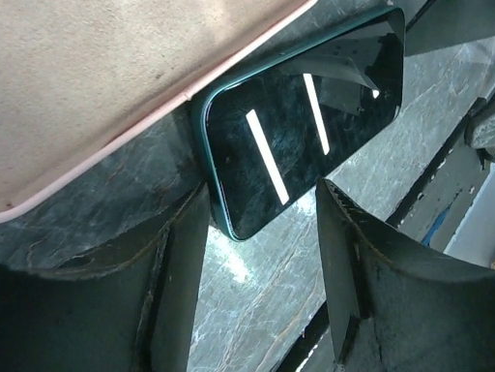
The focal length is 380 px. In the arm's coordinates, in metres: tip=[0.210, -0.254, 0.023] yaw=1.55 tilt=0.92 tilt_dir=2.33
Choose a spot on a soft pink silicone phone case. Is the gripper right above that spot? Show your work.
Soft pink silicone phone case: pixel (96, 15)
Spot straight below the gripper: (246, 181)
Offset right in the image ≈ -0.049 m
Offset up in the image ≈ 0.064 m
Image right, in the arm's axes = (cos(yaw), sin(yaw)) = (cos(1.55), sin(1.55)) = (0.021, 1.000)
Image up, in the arm's axes = (-sin(yaw), cos(yaw)) = (-1.000, 0.021)
Move = offset right × image right + offset up × image up = -0.049 × (0.021, 1.000) + 0.064 × (-1.000, 0.021) = (-0.065, -0.048) m
New position = tip + move = (0.210, -0.254) + (-0.065, -0.048) = (0.145, -0.302) m
Length of the move = √((-0.065)² + (-0.048)²) = 0.081 m
Lined up (within 0.02 m)? 0.081 ≥ 0.02, so no
